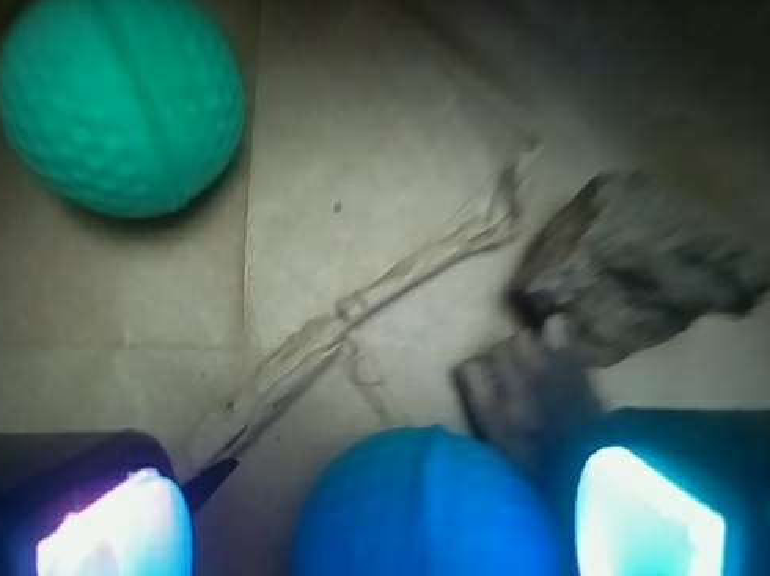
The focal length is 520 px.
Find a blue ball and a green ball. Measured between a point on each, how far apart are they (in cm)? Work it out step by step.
Blue ball: pixel (426, 546), depth ~ 6.4 cm
Green ball: pixel (120, 96), depth ~ 7.4 cm
Offset across the image ~ 7.4 cm
Depth offset = 7.4 - 6.4 = 1.0 cm
Distance = sqrt(offset across the image**2 + depth offset**2) = sqrt(7.4**2 + 1.0**2) = 7.5 cm
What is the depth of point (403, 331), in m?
0.102
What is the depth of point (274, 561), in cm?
9.4
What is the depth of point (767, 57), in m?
0.086
